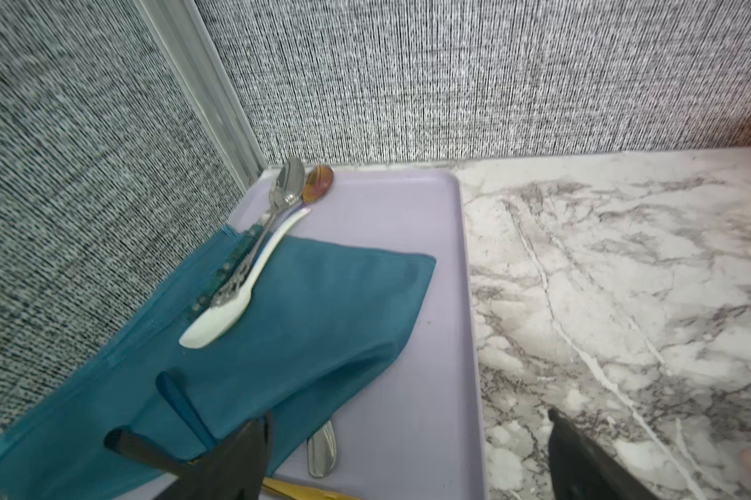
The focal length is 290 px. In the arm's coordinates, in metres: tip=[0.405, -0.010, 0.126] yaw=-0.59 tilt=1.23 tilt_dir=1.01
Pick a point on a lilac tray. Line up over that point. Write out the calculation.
Lilac tray: pixel (425, 407)
Going straight down, the gripper lands at: (413, 489)
Offset right in the image: about 0.009 m
Offset up in the image: about 0.044 m
Image right, in the arm's axes = (cos(yaw), sin(yaw)) = (cos(-0.59), sin(-0.59)) = (0.831, -0.556)
Image up, in the arm's axes = (-sin(yaw), cos(yaw)) = (0.556, 0.831)
Move = offset right * image right + offset up * image up = 0.009 * (0.831, -0.556) + 0.044 * (0.556, 0.831) = (0.032, 0.032) m
Goal = tip + move = (0.405, -0.010) + (0.032, 0.032) = (0.437, 0.022) m
Length of the move = sqrt(0.032^2 + 0.032^2) = 0.045 m
Lined up before the move (within 0.02 m)? 0.045 >= 0.02, so no
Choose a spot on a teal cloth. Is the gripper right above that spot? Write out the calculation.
Teal cloth: pixel (312, 317)
Going straight down, the gripper lands at: (413, 489)
Offset right in the image: about -0.082 m
Offset up in the image: about 0.112 m
Image right, in the arm's axes = (cos(yaw), sin(yaw)) = (cos(-0.59), sin(-0.59)) = (0.831, -0.556)
Image up, in the arm's axes = (-sin(yaw), cos(yaw)) = (0.556, 0.831)
Move = offset right * image right + offset up * image up = -0.082 * (0.831, -0.556) + 0.112 * (0.556, 0.831) = (-0.006, 0.139) m
Goal = tip + move = (0.405, -0.010) + (-0.006, 0.139) = (0.399, 0.129) m
Length of the move = sqrt((-0.006)^2 + 0.139^2) = 0.139 m
Lined up (within 0.02 m)? 0.139 >= 0.02, so no
